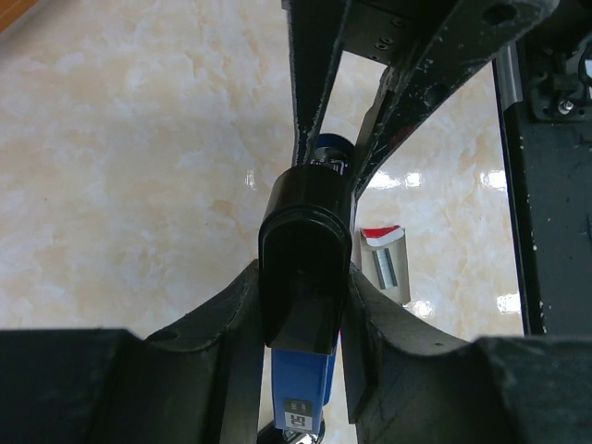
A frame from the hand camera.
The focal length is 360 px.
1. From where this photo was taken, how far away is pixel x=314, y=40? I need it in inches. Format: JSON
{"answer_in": 4.5}
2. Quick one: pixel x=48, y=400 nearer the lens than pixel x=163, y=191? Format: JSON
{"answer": true}
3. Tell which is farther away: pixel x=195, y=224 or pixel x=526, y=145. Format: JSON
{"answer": "pixel x=526, y=145"}
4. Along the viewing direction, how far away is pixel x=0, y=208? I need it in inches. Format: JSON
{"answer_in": 11.4}
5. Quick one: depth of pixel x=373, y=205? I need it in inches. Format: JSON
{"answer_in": 13.1}
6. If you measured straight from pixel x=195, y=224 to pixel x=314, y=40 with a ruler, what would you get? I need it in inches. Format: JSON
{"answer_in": 8.8}
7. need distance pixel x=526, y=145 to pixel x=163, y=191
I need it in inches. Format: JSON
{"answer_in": 14.0}
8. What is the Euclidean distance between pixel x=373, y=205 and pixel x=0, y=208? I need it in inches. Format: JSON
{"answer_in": 12.3}
